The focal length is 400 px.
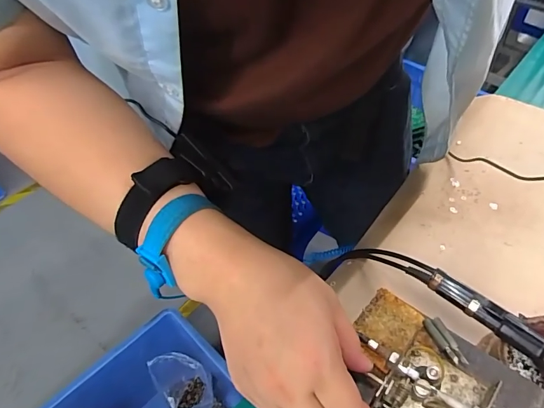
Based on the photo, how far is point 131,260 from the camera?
133.8cm

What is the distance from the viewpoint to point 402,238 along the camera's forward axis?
0.45m

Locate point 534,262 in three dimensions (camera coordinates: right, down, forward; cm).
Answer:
(28.8, 6.5, 41.9)

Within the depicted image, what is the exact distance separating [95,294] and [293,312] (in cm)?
119.6

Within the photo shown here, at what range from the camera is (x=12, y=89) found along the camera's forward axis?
293 millimetres

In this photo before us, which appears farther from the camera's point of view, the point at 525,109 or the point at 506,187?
the point at 525,109

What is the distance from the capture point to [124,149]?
0.29 m

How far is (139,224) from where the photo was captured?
28.2cm

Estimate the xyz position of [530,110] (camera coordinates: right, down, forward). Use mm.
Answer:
(385, -137, 586)

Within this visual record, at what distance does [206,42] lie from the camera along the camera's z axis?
0.26 metres

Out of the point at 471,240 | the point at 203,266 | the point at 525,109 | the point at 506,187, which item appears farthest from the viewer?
the point at 525,109

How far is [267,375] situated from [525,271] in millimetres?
332

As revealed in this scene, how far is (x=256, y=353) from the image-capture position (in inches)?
9.43

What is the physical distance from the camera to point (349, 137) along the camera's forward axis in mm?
497

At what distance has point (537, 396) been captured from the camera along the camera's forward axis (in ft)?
0.89

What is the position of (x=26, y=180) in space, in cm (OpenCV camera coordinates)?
(-96.2, -8.7, 160.6)

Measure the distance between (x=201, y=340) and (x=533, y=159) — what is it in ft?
2.35

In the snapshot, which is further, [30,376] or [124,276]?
[124,276]

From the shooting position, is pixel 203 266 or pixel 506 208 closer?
pixel 203 266

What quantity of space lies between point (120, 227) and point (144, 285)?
1098 mm

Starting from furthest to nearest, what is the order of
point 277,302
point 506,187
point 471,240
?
point 506,187 > point 471,240 > point 277,302

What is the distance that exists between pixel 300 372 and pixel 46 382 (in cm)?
116.5

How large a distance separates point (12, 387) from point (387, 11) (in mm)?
1312
